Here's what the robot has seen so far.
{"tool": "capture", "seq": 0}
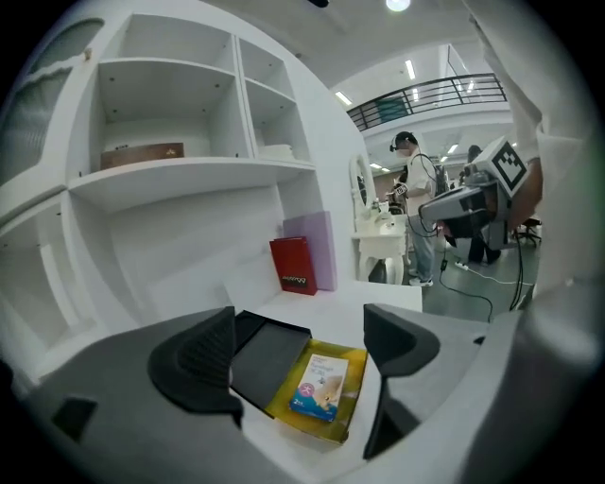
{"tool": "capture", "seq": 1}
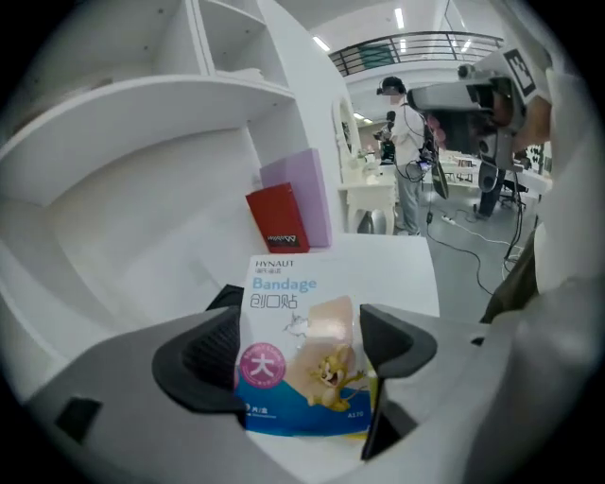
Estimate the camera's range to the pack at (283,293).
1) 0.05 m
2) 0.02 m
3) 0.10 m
3)
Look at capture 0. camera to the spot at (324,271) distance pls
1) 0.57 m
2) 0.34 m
1)
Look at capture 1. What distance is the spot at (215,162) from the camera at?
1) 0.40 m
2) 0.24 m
1)
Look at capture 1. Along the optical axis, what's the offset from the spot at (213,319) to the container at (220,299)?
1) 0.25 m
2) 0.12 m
1)
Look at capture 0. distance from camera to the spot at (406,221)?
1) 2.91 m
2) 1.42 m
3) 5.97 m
2)
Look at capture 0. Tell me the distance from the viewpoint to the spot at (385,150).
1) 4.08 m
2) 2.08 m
1)
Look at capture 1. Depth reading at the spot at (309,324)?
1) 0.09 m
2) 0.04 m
1)
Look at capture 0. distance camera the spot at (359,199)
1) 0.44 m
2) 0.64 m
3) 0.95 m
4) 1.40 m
4)
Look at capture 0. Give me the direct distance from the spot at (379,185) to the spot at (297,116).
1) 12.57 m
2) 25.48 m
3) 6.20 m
3)
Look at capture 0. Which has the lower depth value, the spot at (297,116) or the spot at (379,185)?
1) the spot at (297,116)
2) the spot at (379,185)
1)
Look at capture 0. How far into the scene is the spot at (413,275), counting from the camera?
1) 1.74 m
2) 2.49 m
1)
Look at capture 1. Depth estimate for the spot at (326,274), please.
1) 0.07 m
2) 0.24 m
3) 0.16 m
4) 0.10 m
4)
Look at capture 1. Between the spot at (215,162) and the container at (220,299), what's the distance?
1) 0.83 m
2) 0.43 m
2)
